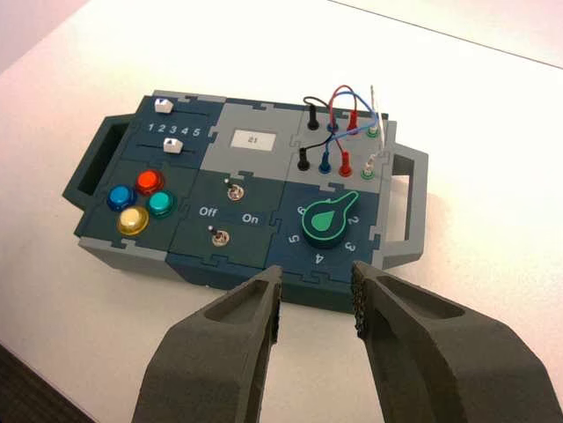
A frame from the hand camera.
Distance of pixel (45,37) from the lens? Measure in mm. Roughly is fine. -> 710
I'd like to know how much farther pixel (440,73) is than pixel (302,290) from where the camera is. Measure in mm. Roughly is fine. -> 202
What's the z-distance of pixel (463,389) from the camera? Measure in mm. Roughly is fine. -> 68
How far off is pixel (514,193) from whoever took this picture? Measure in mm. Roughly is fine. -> 461
